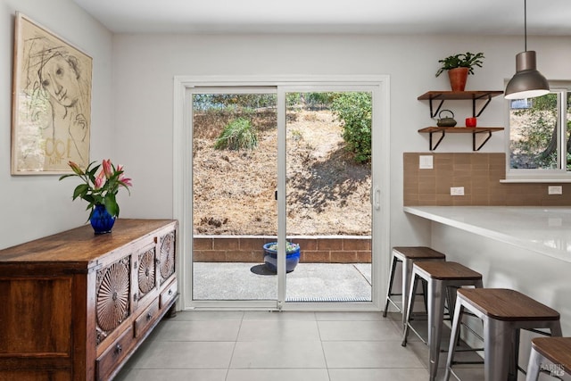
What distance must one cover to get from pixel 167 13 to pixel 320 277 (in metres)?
2.61

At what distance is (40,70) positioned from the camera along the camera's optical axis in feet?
7.07

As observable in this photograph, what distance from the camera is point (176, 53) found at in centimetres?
314

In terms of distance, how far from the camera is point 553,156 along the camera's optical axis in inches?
125

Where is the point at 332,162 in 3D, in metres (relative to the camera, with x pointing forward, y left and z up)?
(3.21, -0.44, 0.26)

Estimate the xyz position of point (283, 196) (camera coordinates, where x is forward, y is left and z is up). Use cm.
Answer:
(318, 2, -6)

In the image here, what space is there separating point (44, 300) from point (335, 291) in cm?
230

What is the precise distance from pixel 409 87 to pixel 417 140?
484mm

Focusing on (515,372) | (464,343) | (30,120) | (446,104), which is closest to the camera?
(515,372)

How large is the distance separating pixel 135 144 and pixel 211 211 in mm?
914

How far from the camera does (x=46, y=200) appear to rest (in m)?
2.27

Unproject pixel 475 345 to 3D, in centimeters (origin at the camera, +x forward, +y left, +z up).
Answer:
(244, -134, -110)

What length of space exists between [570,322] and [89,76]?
3.43 meters

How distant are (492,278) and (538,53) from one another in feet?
7.35

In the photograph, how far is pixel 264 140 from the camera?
3225 mm

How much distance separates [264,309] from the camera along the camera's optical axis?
3.19m

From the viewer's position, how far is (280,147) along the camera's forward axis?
3.17 m

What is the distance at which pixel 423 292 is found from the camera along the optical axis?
299cm

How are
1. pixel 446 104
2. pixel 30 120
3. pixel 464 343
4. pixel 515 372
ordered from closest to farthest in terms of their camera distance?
pixel 515 372, pixel 30 120, pixel 464 343, pixel 446 104

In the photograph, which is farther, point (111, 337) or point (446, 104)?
point (446, 104)

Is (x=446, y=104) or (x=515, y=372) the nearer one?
(x=515, y=372)

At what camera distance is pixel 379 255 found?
318 centimetres

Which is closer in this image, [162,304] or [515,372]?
[515,372]
